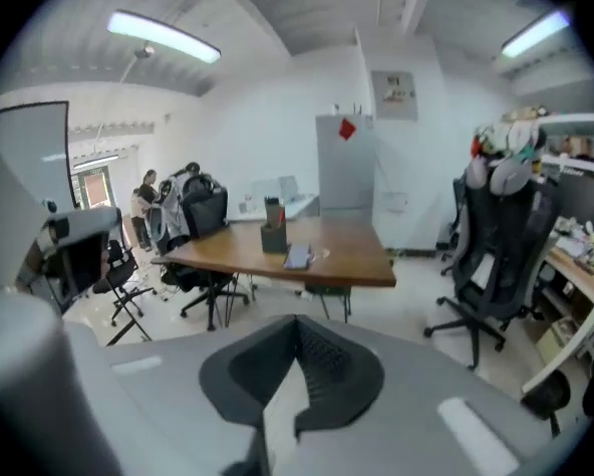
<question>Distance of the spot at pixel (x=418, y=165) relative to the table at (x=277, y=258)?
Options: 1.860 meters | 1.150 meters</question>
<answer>1.860 meters</answer>
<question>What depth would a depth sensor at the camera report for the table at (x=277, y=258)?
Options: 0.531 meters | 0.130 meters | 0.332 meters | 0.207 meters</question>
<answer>0.531 meters</answer>
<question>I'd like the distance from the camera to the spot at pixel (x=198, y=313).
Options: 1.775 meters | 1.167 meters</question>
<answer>1.167 meters</answer>
